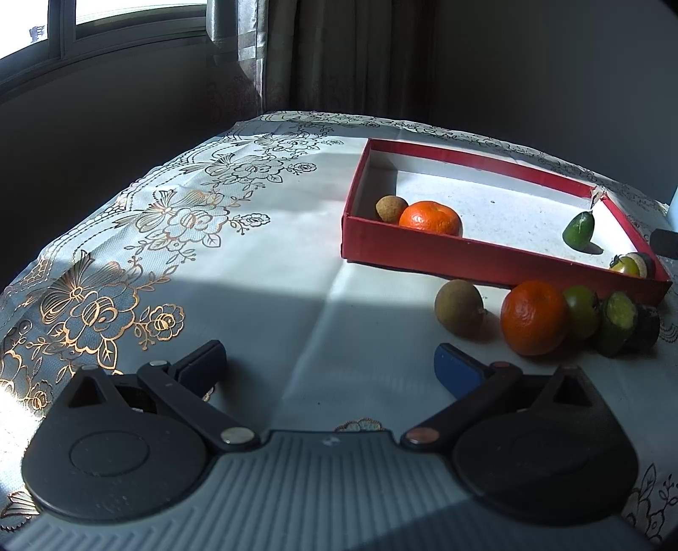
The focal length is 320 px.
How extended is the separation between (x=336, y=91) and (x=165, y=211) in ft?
2.162

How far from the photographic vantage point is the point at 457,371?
0.119 metres

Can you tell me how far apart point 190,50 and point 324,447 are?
856 millimetres

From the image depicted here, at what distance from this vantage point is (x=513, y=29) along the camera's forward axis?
0.818 metres

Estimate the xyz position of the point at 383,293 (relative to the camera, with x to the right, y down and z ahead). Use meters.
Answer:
(0.033, 0.015, 0.197)

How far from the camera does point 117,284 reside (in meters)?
0.189

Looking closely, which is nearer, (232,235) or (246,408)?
(246,408)

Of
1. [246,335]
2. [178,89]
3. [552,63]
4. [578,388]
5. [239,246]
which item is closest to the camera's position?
[578,388]

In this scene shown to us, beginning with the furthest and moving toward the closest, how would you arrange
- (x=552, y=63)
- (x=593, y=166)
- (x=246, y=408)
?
(x=593, y=166)
(x=552, y=63)
(x=246, y=408)

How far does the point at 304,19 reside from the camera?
0.563 m

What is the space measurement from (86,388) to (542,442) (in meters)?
0.124

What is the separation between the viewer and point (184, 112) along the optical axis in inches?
25.82

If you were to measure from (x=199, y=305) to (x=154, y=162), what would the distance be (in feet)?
2.162

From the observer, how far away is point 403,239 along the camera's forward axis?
0.646 ft

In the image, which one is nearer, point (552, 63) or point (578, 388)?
point (578, 388)

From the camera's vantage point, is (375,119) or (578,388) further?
(375,119)

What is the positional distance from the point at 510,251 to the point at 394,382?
0.114 meters

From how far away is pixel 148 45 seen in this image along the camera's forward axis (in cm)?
50.5

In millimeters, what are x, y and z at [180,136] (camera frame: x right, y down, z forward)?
(-376, -333, 678)

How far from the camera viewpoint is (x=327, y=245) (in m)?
0.236

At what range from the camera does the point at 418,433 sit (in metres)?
0.061

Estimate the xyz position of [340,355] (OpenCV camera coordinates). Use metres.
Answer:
(0.005, 0.044, 0.159)

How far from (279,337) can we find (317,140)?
35.4cm
